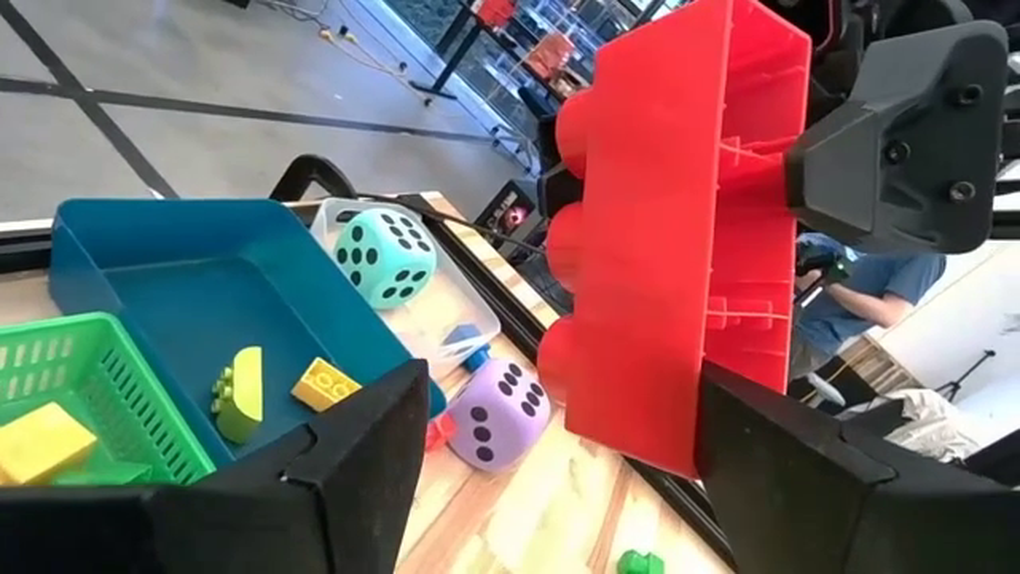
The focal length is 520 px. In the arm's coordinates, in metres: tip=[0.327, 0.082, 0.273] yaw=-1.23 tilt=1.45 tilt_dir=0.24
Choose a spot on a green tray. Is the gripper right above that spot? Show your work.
Green tray: at (96, 383)
Where the gripper would land: (560, 381)
Gap right in the picture: about -0.127 m
Gap up in the picture: about 0.156 m
Picture right, in the arm's axes = (cos(yaw), sin(yaw)) = (cos(-1.23), sin(-1.23)) = (0.334, -0.942)
Picture up, in the arm's axes = (-sin(yaw), cos(yaw)) = (0.942, 0.334)
Move = gap right * picture right + gap up * picture up = -0.127 * (0.334, -0.942) + 0.156 * (0.942, 0.334) = (0.105, 0.172) m
New position = tip + move = (0.327, 0.082) + (0.105, 0.172) = (0.432, 0.254) m
Length of the move = sqrt(0.105^2 + 0.172^2) = 0.202 m
Lined up (within 0.02 m)? 0.202 >= 0.02, so no
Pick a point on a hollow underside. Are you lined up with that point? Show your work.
Hollow underside: at (756, 200)
Where the gripper would land: (560, 381)
Gap right in the picture: about 0.026 m
Gap up in the picture: about 0.044 m
Picture right, in the arm's axes = (cos(yaw), sin(yaw)) = (cos(-1.23), sin(-1.23)) = (0.334, -0.942)
Picture up, in the arm's axes = (-sin(yaw), cos(yaw)) = (0.942, 0.334)
Move = gap right * picture right + gap up * picture up = 0.026 * (0.334, -0.942) + 0.044 * (0.942, 0.334) = (0.050, -0.010) m
New position = tip + move = (0.327, 0.082) + (0.050, -0.010) = (0.377, 0.072) m
Length of the move = sqrt(0.050^2 + (-0.010)^2) = 0.051 m
Lined up (within 0.02 m)? 0.051 >= 0.02, so no
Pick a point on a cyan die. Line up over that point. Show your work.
Cyan die: at (383, 254)
Where the gripper would land: (560, 381)
Gap right in the picture: about -0.020 m
Gap up in the picture: about 0.389 m
Picture right, in the arm's axes = (cos(yaw), sin(yaw)) = (cos(-1.23), sin(-1.23)) = (0.334, -0.942)
Picture up, in the arm's axes = (-sin(yaw), cos(yaw)) = (0.942, 0.334)
Move = gap right * picture right + gap up * picture up = -0.020 * (0.334, -0.942) + 0.389 * (0.942, 0.334) = (0.360, 0.149) m
New position = tip + move = (0.327, 0.082) + (0.360, 0.149) = (0.687, 0.231) m
Length of the move = sqrt(0.360^2 + 0.149^2) = 0.390 m
Lined up before the move (within 0.02 m)? 0.390 >= 0.02, so no
